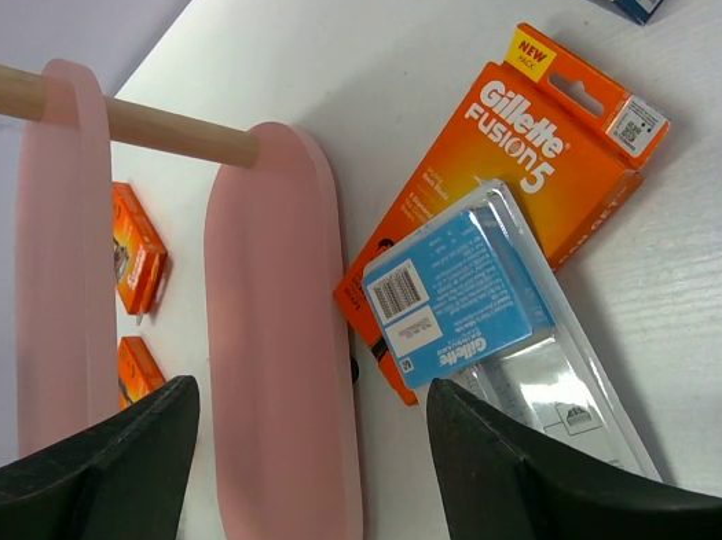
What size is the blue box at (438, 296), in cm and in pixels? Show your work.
True size: about 8.3 cm
Edge pixels: (379, 323), (520, 260)
Size in pixels = sqrt((520 - 379)^2 + (323 - 260)^2) = 154 px
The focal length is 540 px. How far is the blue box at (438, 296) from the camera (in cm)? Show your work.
Depth = focal length * true size / size in pixels = 540 * 8.3 / 154 = 29.1 cm
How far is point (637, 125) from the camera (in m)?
0.234
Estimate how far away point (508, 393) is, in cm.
27.7
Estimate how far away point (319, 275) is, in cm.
38.8
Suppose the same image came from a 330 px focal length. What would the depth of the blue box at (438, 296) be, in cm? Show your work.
Depth = focal length * true size / size in pixels = 330 * 8.3 / 154 = 17.8 cm
